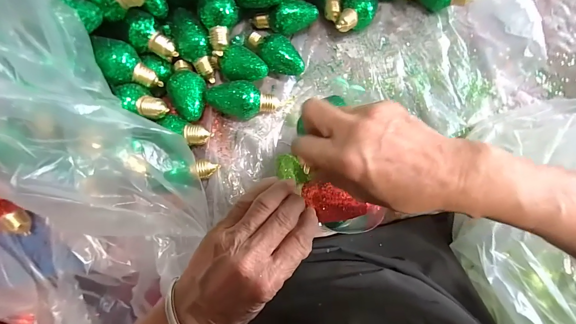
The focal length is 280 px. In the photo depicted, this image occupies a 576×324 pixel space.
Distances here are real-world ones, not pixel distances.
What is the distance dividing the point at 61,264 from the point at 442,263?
0.47m

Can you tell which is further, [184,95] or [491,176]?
[184,95]

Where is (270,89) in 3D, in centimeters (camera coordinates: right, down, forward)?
(-2.7, -11.2, 43.7)

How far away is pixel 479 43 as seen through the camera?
0.46 m

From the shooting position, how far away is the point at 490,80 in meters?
0.45

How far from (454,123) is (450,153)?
259mm

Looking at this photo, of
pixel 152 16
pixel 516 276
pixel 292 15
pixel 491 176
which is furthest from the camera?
pixel 292 15

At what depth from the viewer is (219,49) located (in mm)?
392

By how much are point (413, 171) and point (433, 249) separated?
0.23 meters

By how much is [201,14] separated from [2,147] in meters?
0.26

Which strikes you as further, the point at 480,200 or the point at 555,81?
the point at 555,81

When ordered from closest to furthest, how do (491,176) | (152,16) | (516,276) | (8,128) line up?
(491,176) < (8,128) < (516,276) < (152,16)

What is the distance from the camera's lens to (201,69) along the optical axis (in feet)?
1.32

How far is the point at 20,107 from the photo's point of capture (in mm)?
246

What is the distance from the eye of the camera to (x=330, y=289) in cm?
25.3

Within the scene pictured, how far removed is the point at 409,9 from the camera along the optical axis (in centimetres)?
48.2

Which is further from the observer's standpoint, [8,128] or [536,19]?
[536,19]

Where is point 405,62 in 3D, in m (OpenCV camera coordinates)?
(0.188, -0.159, 0.453)

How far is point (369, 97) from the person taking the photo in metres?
0.43

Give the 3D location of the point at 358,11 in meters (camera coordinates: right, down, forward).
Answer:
(0.106, -0.226, 0.427)

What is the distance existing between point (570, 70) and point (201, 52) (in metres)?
0.58

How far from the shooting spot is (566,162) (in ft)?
1.17

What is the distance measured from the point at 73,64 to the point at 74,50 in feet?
0.05
